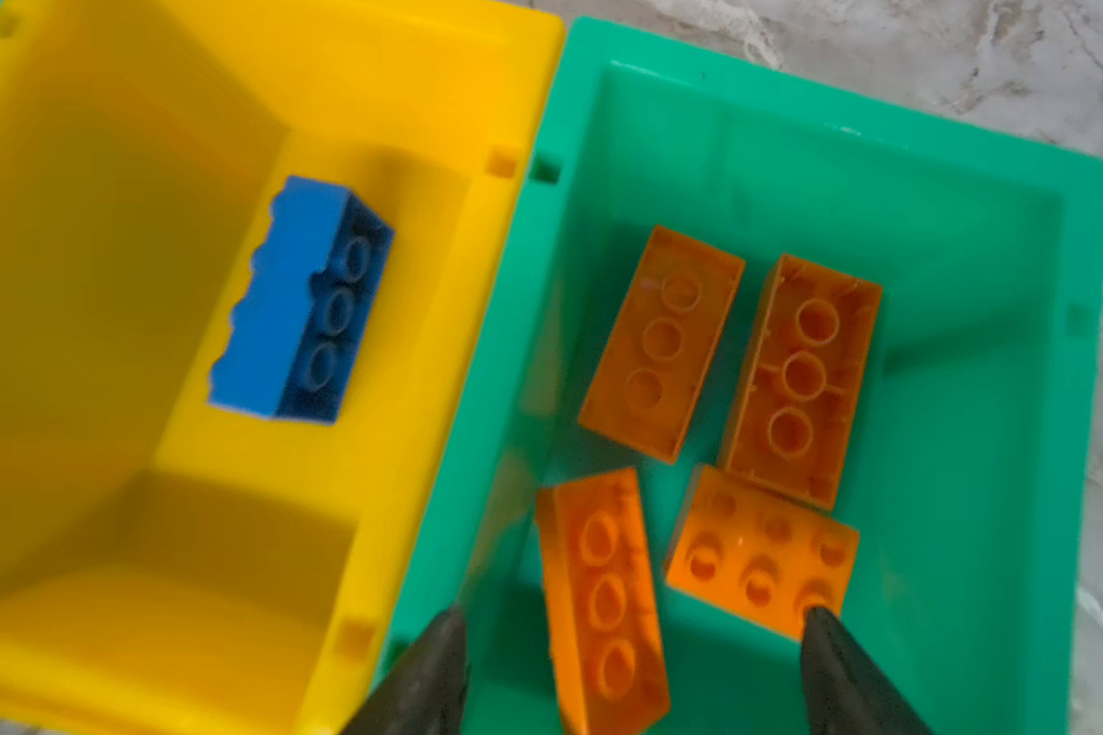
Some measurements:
Prompt: With columns numbered from the left edge, is the column shift that would bring the yellow container seen at <131, 561> to the centre negative or positive?
(A) positive
(B) negative
Response: A

Prompt: Suppose the orange brick seen at <791, 416> stays put and the blue brick seen at <280, 375> is blown toward it. Would the blue brick seen at <280, 375> drift to the right in the photo?
(A) no
(B) yes
Response: B

Prompt: To push the orange brick seen at <791, 416> away from the studded orange lego seen at <610, 671>, which side of the orange brick seen at <791, 416> does my hand go on, right or left, from the camera's view?
(A) left
(B) right
Response: A

Prompt: When a scanner sweeps this picture from top to bottom, does it reach the orange brick seen at <791, 416> later than the studded orange lego seen at <610, 671>?
(A) no
(B) yes
Response: A

